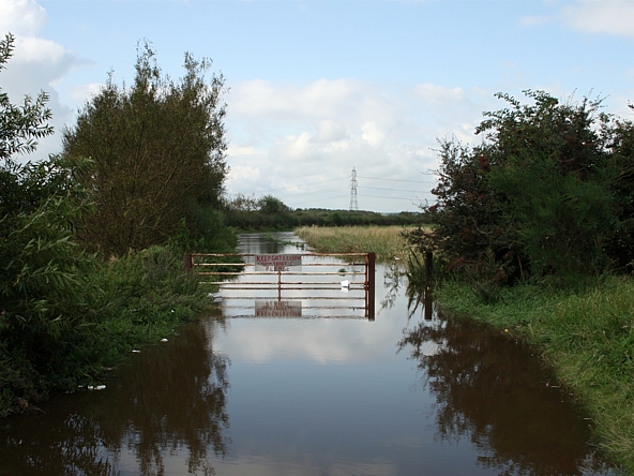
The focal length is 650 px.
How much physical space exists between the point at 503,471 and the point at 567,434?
122 cm

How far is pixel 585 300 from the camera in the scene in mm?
10095

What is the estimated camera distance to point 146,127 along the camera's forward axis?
19.3m

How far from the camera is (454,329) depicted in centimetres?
1250

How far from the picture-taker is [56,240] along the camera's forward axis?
7001 millimetres

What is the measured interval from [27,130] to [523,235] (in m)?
9.19

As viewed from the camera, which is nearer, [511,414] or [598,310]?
[511,414]

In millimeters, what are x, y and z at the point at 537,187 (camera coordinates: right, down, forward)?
(4360, -1007, 12790)

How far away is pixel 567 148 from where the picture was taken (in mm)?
14709

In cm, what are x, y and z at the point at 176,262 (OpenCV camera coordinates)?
(-339, 58, 1555)

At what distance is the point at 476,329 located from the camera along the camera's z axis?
12354 mm

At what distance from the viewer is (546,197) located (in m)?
12.4

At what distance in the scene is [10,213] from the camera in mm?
7428

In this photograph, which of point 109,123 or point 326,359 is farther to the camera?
point 109,123

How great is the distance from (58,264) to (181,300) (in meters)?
6.74

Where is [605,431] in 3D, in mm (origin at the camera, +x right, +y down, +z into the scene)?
(2766, 1853, 6187)

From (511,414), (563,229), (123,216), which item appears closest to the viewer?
(511,414)

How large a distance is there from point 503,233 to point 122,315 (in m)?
9.06

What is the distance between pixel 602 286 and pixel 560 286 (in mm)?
1390

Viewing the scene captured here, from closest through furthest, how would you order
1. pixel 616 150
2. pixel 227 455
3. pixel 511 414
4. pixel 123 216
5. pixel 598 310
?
pixel 227 455 → pixel 511 414 → pixel 598 310 → pixel 616 150 → pixel 123 216

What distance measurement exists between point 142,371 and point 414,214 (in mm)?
12807

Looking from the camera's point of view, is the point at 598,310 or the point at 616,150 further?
the point at 616,150

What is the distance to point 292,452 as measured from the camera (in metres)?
5.78
